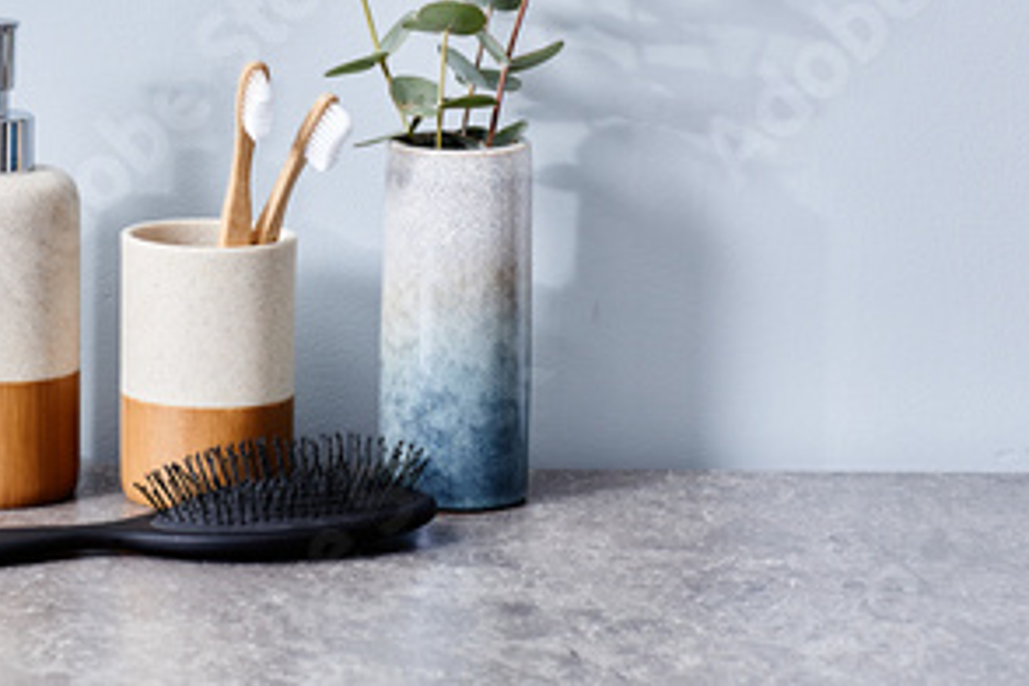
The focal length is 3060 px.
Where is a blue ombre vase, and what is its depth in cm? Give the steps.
Pixel: (460, 320)
Opposite edges: (449, 152), (467, 509)
Apparent size = sqrt((467 - 449)^2 + (509 - 152)^2) = 357 px
Actual size ≈ 14.4 cm
Depth = focal length * actual size / apparent size = 3060 * 14.4 / 357 = 123.4 cm
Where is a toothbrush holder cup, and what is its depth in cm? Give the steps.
Pixel: (204, 344)
Opposite edges: (138, 502), (218, 222)
Apparent size = sqrt((218 - 138)^2 + (502 - 222)^2) = 291 px
Actual size ≈ 11.6 cm
Depth = focal length * actual size / apparent size = 3060 * 11.6 / 291 = 122.0 cm
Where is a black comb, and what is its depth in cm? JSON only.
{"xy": [229, 505], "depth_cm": 118.5}
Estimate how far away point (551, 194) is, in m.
1.312
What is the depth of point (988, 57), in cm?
130.5
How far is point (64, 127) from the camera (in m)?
1.304
